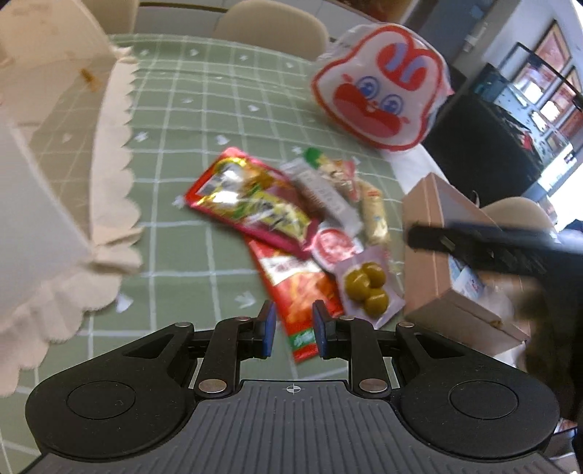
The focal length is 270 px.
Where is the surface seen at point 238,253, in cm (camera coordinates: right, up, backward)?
(-4.7, -1.1, -23.7)

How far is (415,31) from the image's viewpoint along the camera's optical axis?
2.178 m

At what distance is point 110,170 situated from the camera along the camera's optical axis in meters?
0.222

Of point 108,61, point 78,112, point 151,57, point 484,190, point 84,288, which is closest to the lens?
point 84,288

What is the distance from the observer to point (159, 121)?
29.3 cm

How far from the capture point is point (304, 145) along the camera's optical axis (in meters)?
0.370

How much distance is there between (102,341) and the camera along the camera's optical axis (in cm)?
15.1

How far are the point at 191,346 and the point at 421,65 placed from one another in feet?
1.508

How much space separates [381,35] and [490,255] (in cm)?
37.8

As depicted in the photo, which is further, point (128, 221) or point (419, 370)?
point (128, 221)

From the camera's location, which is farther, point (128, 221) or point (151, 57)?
point (151, 57)

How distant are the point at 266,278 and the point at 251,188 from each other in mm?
94

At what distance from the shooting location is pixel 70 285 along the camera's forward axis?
0.153m

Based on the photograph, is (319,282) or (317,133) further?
(317,133)

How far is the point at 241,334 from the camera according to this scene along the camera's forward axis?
0.093m

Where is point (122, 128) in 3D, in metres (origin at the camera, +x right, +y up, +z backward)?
(-0.204, 0.135, -0.262)

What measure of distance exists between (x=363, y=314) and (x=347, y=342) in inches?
6.06

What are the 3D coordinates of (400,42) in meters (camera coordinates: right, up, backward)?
(0.166, 0.303, -0.311)

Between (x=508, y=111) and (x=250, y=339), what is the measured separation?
8.371 feet

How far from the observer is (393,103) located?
1.228 feet

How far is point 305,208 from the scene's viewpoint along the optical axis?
0.914 feet

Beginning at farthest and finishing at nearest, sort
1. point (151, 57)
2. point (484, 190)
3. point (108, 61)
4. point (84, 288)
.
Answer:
point (484, 190) → point (151, 57) → point (108, 61) → point (84, 288)

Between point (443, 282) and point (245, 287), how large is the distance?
0.185 metres
